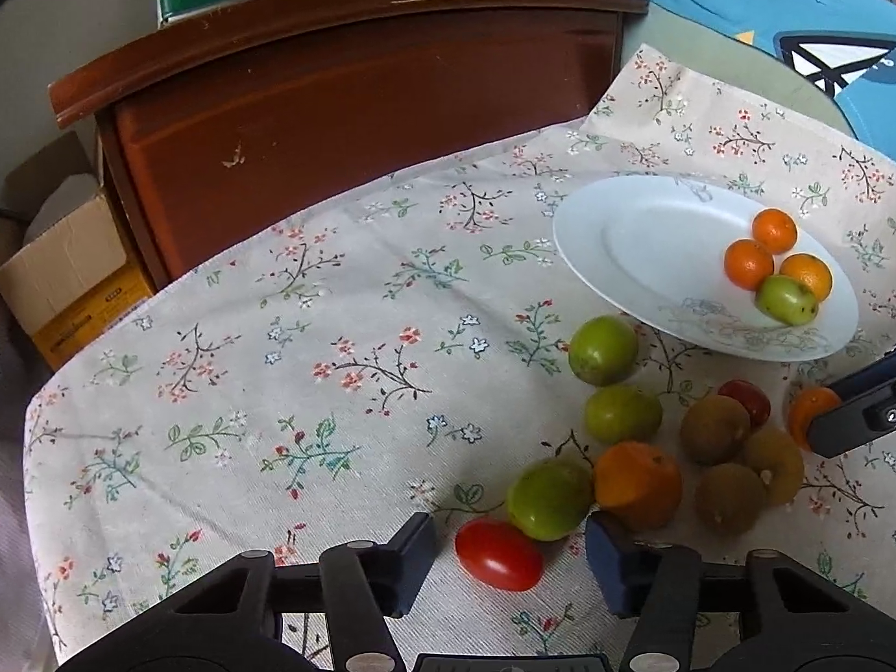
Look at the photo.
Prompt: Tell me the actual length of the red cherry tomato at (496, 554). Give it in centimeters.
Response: 3.0 cm

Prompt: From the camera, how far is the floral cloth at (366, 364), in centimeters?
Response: 22.0 cm

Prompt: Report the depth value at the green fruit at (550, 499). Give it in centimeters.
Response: 15.2 cm

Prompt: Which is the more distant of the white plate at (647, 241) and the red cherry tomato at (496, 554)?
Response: The white plate

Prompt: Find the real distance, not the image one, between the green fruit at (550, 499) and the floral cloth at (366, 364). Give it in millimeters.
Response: 116 mm

